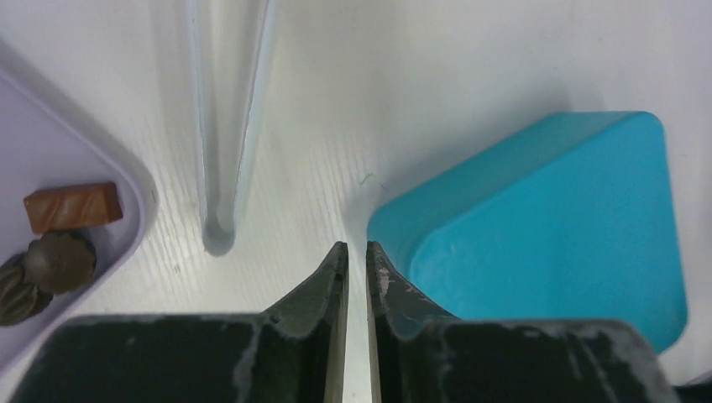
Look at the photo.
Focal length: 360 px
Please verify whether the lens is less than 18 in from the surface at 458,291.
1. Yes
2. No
1.
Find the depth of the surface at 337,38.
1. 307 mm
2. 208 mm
2.
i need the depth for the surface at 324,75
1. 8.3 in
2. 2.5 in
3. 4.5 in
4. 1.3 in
1.
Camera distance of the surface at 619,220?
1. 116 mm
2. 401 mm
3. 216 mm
3.
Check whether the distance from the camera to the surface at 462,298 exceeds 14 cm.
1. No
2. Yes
2.
